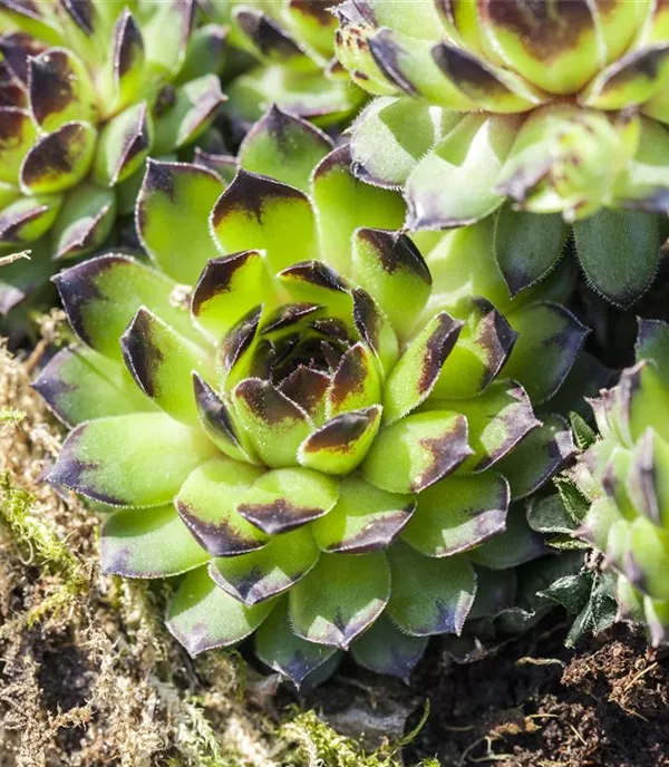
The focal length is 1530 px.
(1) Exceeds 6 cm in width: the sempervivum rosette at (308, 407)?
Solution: yes
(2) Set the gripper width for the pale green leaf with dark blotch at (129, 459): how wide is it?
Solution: Just about 1.3 cm.
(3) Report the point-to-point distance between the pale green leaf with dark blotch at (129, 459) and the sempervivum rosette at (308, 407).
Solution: Roughly 2.8 cm.
